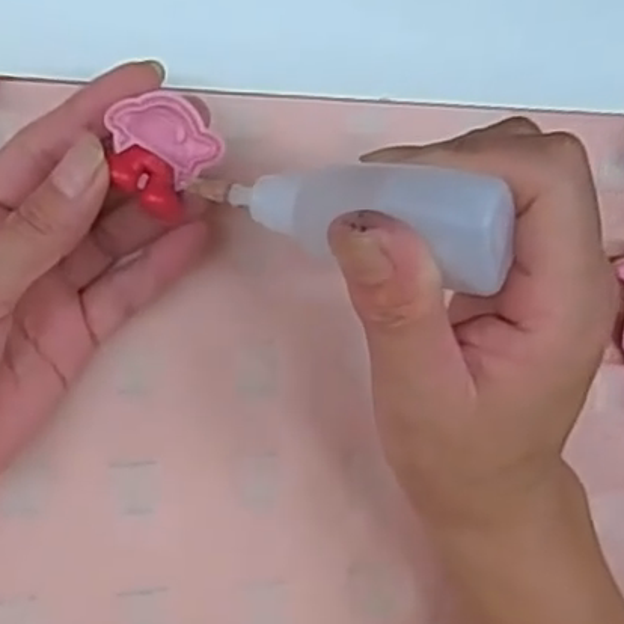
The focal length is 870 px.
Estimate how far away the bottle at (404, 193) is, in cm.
21.8
